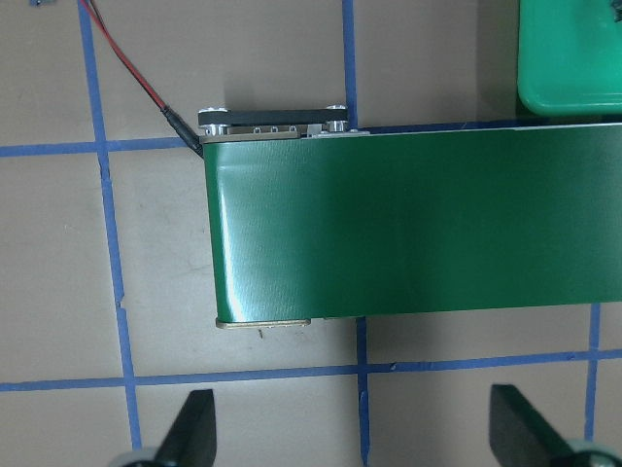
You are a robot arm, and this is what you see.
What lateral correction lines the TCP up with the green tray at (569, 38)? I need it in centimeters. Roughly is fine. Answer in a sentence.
To be in line with the green tray at (569, 38), the fingertips should slide 22 centimeters right.
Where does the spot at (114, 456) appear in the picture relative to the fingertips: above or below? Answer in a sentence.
The spot at (114, 456) appears below the fingertips in the picture.
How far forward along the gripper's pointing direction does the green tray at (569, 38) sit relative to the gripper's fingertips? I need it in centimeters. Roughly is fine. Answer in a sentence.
The approach depth from the fingertips to the green tray at (569, 38) is about 28 centimeters.
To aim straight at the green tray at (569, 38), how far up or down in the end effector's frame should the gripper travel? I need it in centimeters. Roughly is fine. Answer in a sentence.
From the hand camera's perspective, the green tray at (569, 38) is offset from the gripper centerline by 21 centimeters up.
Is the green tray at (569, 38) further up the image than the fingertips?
Yes.
